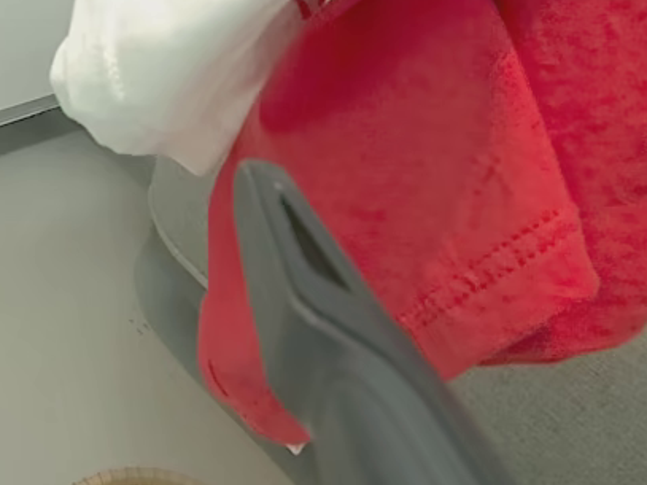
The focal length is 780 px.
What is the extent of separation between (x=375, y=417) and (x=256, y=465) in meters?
0.60

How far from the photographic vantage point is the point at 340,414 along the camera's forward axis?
0.09 m

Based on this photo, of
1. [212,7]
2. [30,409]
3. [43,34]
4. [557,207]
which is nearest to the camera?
[212,7]

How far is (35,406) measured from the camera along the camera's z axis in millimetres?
619

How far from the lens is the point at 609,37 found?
0.19 m

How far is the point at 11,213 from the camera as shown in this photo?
0.77 m

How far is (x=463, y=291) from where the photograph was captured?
201 millimetres

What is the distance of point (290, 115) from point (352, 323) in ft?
0.40

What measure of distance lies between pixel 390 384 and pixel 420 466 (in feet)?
0.03

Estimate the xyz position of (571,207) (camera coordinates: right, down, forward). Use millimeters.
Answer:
(52, -8, 193)

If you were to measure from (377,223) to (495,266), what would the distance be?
1.09 inches

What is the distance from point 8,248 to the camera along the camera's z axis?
733 mm

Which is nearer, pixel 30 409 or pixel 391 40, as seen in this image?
pixel 391 40

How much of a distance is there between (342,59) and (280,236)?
4.22 inches

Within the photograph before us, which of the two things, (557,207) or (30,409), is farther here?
(30,409)

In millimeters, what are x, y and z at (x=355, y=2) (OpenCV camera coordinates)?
(8, -58, 197)

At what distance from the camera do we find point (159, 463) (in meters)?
0.62

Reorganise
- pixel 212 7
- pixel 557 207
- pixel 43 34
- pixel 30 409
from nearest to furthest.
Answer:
pixel 212 7
pixel 557 207
pixel 30 409
pixel 43 34

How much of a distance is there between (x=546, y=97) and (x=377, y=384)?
12.4 centimetres

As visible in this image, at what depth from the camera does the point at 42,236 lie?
0.76 metres

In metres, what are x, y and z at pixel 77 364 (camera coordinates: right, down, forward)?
(-0.210, 0.110, 0.662)

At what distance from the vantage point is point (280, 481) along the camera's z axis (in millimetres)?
652
